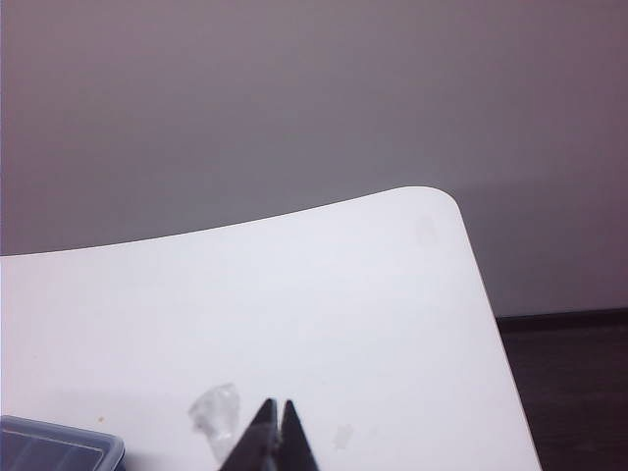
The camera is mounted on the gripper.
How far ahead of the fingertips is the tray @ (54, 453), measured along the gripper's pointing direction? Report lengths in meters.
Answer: Around 0.102 m
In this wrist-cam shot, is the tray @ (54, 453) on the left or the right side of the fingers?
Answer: Left
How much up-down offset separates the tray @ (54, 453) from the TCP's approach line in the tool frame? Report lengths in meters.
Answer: 0.184 m down
